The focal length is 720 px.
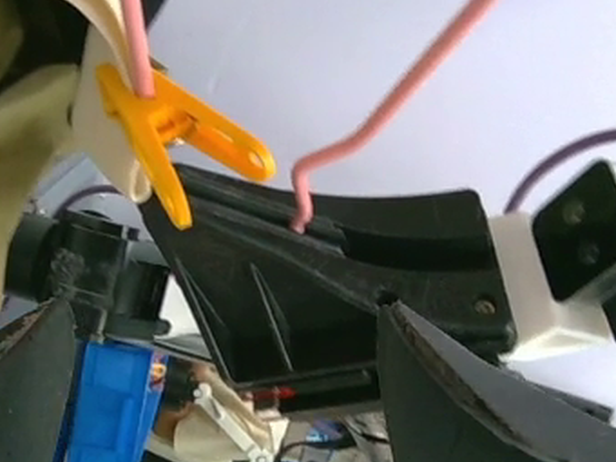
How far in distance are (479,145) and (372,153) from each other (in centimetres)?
10.7

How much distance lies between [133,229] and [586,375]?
60.4 centimetres

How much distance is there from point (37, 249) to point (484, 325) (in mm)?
339

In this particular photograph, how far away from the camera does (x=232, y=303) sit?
235 mm

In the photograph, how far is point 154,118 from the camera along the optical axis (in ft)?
0.571

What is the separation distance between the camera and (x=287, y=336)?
0.246 metres

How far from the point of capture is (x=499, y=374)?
10.4 cm

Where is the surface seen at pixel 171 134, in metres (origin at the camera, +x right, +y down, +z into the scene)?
(-0.034, -0.024, 0.176)

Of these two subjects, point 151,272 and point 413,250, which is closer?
point 413,250

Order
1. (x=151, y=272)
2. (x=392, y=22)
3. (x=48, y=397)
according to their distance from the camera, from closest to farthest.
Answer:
1. (x=48, y=397)
2. (x=151, y=272)
3. (x=392, y=22)

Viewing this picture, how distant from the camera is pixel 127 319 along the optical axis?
0.466m

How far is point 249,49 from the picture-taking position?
0.721 meters

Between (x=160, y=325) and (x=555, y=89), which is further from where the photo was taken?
(x=555, y=89)

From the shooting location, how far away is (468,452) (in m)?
0.089

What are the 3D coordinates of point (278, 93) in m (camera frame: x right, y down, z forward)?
(-0.032, -0.142, 0.737)

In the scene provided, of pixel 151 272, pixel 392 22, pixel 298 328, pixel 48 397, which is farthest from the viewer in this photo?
pixel 392 22

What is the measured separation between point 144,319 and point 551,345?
0.970 ft

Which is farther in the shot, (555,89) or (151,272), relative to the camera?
(555,89)

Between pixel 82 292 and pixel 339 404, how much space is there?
264mm

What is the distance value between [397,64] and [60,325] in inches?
24.31

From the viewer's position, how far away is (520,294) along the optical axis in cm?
25.4

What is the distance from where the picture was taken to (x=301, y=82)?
0.730 m

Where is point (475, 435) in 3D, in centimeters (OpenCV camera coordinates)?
(2.0, 2.4, 8.6)
